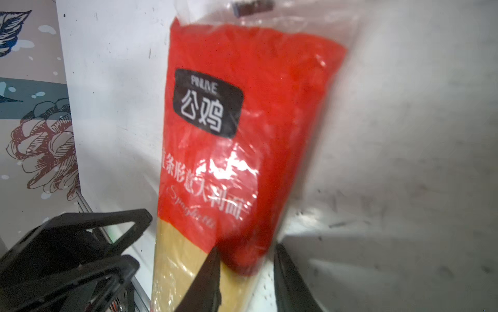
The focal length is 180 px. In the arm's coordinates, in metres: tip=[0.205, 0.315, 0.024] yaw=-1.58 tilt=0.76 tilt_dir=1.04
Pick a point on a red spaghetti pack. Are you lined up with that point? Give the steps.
Red spaghetti pack: at (255, 64)
Going straight down, the gripper lands at: (246, 253)
Offset right in the image ≈ 0.014 m
Offset up in the image ≈ 0.085 m
Image right, in the arm's axes = (cos(yaw), sin(yaw)) = (cos(-1.58), sin(-1.58)) = (-0.009, -1.000)
Image up, in the arm's axes = (-sin(yaw), cos(yaw)) = (1.000, -0.009)
Move = offset right × image right + offset up × image up = 0.014 × (-0.009, -1.000) + 0.085 × (1.000, -0.009) = (0.085, -0.015) m
New position = tip + move = (0.205, 0.315) + (0.085, -0.015) = (0.290, 0.300) m
Length of the move = √(0.085² + (-0.015)²) = 0.086 m
Lined up (within 0.02 m)? 0.086 ≥ 0.02, so no
